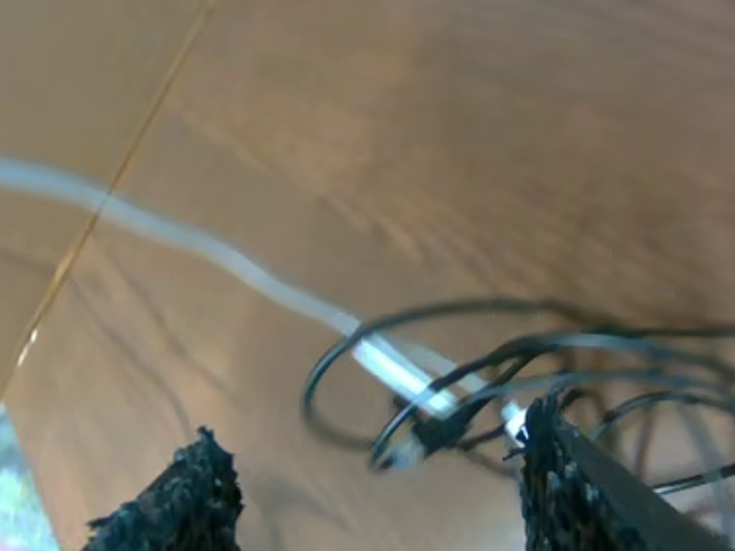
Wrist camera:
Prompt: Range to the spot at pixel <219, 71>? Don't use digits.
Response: seven hundred thirty-eight millimetres

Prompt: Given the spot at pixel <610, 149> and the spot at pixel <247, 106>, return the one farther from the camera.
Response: the spot at pixel <247, 106>

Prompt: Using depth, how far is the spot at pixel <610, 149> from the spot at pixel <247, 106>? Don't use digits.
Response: four hundred twelve millimetres

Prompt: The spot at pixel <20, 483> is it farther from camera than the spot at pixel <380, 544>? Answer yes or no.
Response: yes

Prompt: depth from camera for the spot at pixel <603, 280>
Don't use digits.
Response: three hundred seventy-six millimetres

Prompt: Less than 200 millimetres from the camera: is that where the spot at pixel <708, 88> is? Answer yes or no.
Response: no

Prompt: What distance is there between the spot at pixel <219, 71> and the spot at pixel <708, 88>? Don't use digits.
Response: five hundred forty-two millimetres

